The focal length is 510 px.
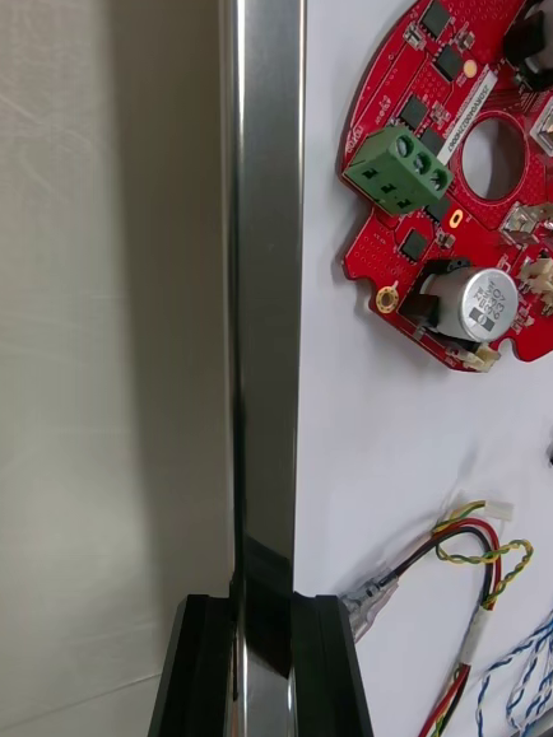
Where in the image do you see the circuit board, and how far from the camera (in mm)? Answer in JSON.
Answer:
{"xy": [464, 176], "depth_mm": 131}

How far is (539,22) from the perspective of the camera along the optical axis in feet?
0.395

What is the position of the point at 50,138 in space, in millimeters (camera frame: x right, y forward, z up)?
(-39, 85, 40)

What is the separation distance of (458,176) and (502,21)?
3.7 cm

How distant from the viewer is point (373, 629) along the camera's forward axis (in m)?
0.174

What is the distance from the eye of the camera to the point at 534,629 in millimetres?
227

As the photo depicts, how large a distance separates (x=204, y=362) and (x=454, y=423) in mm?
88

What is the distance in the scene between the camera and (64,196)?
8.9 centimetres

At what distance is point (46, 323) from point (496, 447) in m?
0.147

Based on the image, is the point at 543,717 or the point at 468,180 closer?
the point at 468,180

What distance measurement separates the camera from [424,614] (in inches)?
7.28

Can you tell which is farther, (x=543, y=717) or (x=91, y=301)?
(x=543, y=717)

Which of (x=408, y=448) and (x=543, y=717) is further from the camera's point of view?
(x=543, y=717)

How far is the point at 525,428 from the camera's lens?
0.178m

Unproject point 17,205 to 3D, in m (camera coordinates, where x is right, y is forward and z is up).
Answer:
(-0.045, 0.085, 0.028)

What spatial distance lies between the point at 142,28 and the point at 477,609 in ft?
0.718

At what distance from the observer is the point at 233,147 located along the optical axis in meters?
0.075

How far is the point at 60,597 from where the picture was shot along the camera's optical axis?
0.363 ft
